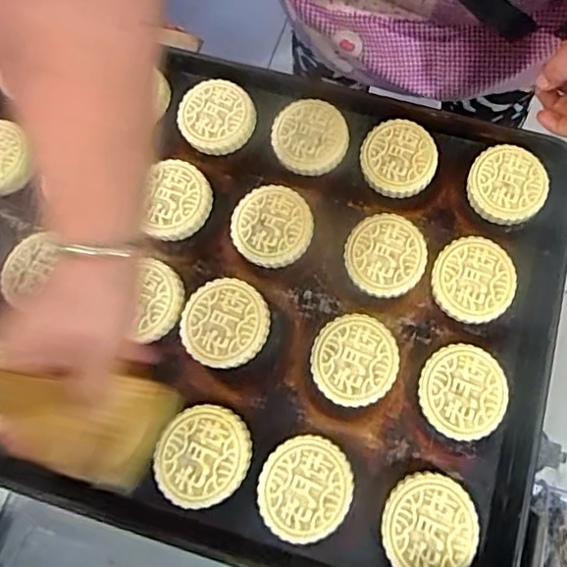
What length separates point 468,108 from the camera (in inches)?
30.16

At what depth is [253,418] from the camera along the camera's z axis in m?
0.52

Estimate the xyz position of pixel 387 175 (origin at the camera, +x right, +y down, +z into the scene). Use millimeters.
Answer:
(99, -101, 509)

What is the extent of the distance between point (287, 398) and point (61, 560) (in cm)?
21.9

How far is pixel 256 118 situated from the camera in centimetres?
55.7

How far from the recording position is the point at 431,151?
50.4 centimetres

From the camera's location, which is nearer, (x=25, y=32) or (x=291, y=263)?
(x=25, y=32)

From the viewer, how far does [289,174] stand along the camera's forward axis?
54.5cm

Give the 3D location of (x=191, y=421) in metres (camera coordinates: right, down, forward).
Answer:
(-0.065, 0.101, 0.501)

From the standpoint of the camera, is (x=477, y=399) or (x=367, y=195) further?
(x=367, y=195)

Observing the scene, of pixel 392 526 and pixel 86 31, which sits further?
pixel 392 526

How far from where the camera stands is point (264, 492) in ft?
1.59

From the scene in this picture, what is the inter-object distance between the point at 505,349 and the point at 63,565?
15.76 inches

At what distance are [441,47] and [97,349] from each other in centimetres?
47.7

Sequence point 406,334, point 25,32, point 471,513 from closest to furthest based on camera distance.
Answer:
1. point 25,32
2. point 471,513
3. point 406,334

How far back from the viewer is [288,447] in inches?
19.18

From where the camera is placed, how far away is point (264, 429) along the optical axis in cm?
51.5

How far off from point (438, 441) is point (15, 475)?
0.33 metres

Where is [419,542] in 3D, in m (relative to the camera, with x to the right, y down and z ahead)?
(0.106, 0.183, 0.456)

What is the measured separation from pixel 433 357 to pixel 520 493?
116 millimetres

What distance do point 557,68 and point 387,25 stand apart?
0.24 m

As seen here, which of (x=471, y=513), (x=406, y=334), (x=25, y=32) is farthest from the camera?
(x=406, y=334)

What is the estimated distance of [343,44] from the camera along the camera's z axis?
598 mm
